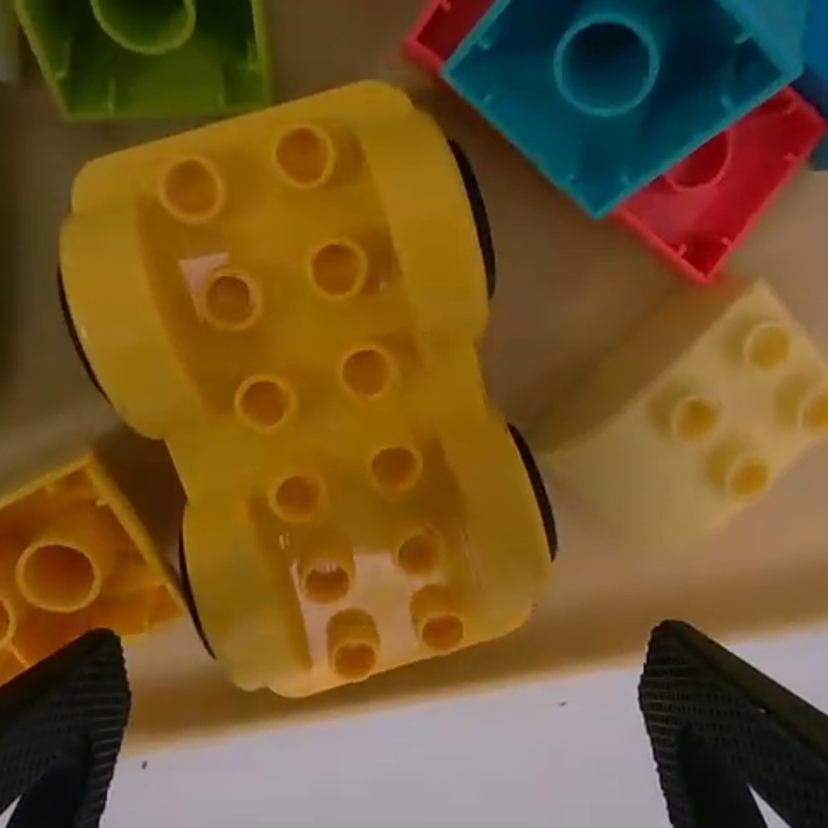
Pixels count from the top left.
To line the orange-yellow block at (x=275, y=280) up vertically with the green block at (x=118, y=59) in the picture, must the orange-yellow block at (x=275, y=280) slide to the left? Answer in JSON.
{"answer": "yes"}

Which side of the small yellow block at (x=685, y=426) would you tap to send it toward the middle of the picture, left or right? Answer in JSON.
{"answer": "right"}

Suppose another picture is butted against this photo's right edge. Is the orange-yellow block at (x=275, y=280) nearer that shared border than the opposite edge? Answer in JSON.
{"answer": "no"}

